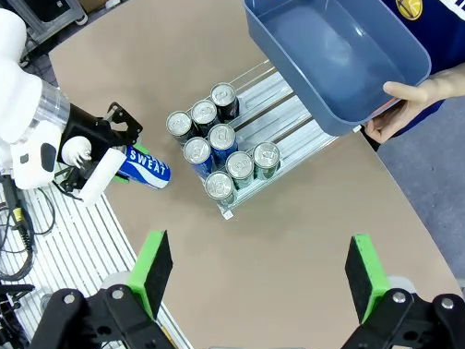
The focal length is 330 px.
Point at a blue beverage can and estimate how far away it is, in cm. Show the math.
Location: (221, 135)
Endpoints: (218, 125), (227, 156)
Size in the image = √((227 - 218)² + (156 - 125)²) = 32 px
Physical size ≈ 6.1 cm
Distance from the camera = focal length · physical size / size in the image = 330 · 6.1 / 32 = 62.9 cm
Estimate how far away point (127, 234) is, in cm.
71.3
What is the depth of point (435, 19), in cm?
48.3
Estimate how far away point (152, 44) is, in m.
0.840
